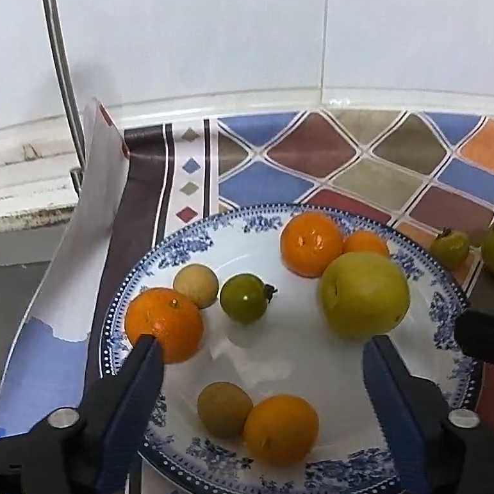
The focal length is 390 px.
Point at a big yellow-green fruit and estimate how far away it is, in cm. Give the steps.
Position in the image: (364, 294)
Edge pixels: (320, 306), (407, 280)
Apparent span = √((407 - 320)² + (306 - 280)²) = 91 px
Actual span ≈ 5.0 cm
Depth = focal length · actual span / apparent span = 390 · 5.0 / 91 = 21.4 cm
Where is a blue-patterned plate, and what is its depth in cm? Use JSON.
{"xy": [434, 299], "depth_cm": 23.4}
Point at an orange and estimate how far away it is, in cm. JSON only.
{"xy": [281, 429], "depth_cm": 15.0}
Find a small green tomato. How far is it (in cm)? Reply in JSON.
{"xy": [451, 247], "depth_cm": 25.6}
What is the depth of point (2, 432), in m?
0.17
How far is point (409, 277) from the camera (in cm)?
25.1
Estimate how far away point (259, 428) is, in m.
0.15
